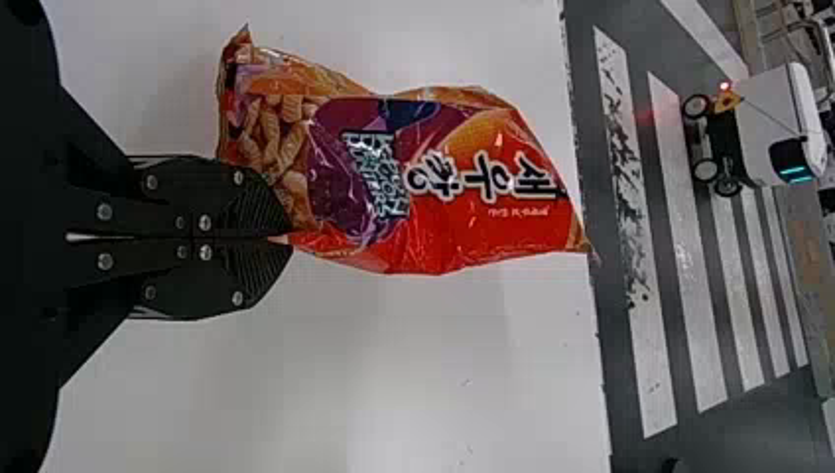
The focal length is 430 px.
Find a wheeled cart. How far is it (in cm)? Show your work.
Location: (778, 123)
Edge pixels: (741, 81), (767, 186)
Apparent size = sqrt((767 - 741)^2 + (186 - 81)^2) = 108 px
True size ≈ 77.3 cm
Distance = focal length * true size / apparent size = 430 * 77.3 / 108 = 307.8 cm
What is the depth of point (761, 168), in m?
2.940
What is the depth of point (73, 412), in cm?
19.4
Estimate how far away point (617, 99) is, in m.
2.531
